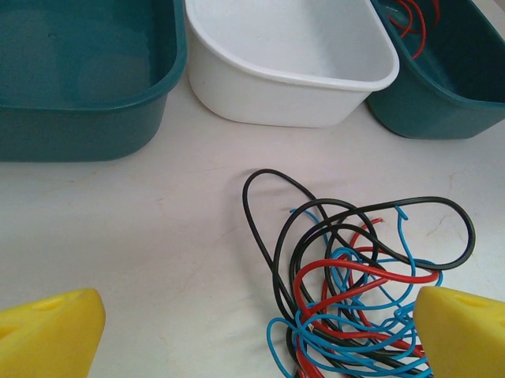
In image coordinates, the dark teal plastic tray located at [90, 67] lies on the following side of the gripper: left.
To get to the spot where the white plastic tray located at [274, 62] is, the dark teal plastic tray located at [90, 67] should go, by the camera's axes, 136 millimeters right, 30 millimeters up and 67 millimeters forward.
